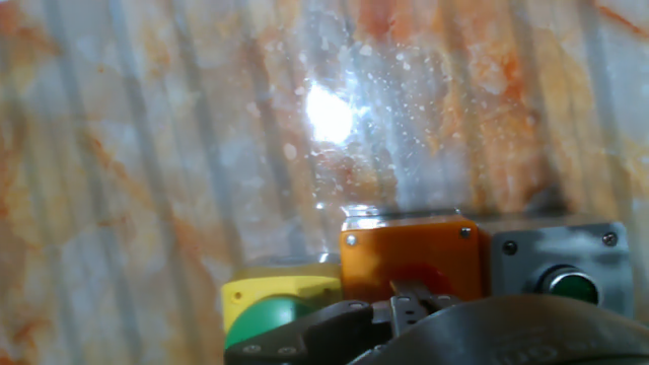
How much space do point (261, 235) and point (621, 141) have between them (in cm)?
25.7

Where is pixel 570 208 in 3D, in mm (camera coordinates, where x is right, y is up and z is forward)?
(165, -16, 317)

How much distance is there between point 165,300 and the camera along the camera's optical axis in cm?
33.8

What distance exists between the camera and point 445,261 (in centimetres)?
26.0

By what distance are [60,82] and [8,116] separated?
4.7cm

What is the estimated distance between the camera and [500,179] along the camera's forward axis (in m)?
0.319

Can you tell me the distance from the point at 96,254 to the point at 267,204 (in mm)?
132

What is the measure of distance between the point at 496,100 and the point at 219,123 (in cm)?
19.4

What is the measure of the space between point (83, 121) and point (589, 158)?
0.357 metres

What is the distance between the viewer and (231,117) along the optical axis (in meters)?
0.327

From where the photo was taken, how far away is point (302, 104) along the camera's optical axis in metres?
0.324

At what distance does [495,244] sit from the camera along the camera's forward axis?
249 mm

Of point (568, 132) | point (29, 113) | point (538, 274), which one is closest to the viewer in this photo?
point (538, 274)

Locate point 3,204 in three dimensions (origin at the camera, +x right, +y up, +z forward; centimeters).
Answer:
(-24.3, -1.5, 34.1)

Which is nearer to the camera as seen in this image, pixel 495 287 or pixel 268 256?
pixel 495 287

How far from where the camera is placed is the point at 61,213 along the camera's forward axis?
339 mm

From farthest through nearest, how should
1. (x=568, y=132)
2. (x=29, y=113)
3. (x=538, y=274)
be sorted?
1. (x=29, y=113)
2. (x=568, y=132)
3. (x=538, y=274)

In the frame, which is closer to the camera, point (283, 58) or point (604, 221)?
point (604, 221)

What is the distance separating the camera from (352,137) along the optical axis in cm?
32.3

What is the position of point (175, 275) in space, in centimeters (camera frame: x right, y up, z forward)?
(-11.3, -6.6, 33.6)

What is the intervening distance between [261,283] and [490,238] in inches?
5.17

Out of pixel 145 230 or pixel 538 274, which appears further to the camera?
pixel 145 230

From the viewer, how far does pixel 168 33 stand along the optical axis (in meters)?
0.326
